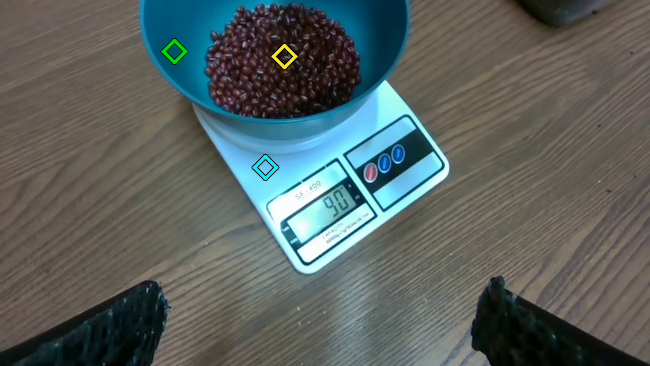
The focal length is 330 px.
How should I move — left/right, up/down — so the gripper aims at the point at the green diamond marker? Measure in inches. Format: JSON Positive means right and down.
{"right_in": -4.0, "down_in": -2.2}
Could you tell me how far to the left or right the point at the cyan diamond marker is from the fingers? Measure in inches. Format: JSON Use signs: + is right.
{"right_in": -1.8}
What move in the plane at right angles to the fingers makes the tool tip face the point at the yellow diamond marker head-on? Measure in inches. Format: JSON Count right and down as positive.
{"right_in": -1.2, "down_in": -1.9}
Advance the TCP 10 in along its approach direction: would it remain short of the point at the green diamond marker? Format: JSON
{"estimate": false}
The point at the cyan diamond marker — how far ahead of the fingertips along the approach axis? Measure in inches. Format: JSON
{"estimate_in": 6.5}
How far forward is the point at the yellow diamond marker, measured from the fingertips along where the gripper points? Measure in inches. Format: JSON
{"estimate_in": 7.8}
